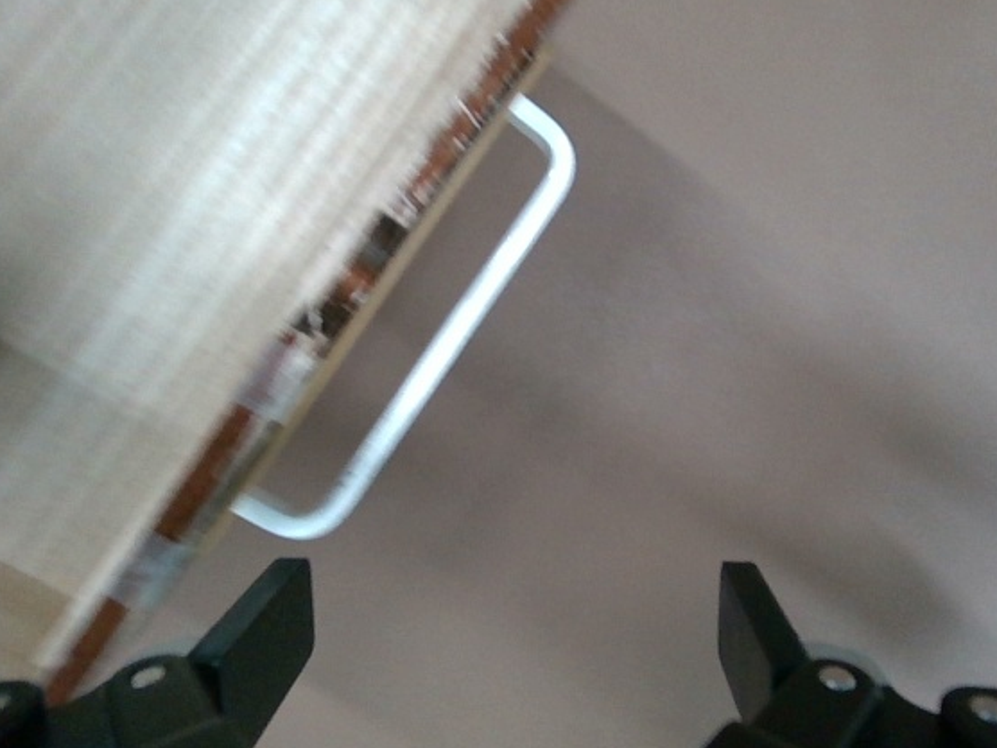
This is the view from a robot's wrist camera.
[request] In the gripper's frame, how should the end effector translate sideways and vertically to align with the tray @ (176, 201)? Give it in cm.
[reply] Left 14.0 centimetres / up 10.5 centimetres
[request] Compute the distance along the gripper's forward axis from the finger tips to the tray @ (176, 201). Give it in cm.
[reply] About 11.5 centimetres
